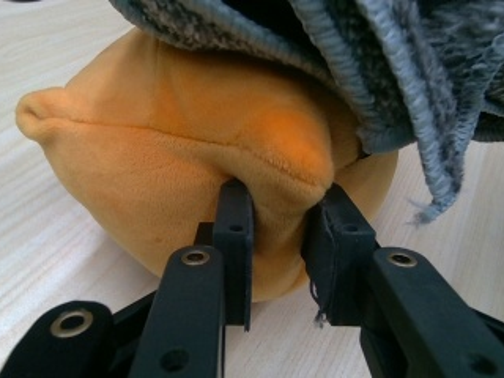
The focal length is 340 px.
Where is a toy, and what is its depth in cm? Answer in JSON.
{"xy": [175, 148], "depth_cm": 9.5}
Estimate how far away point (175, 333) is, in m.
0.052
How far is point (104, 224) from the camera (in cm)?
11.8
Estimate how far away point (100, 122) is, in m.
0.101
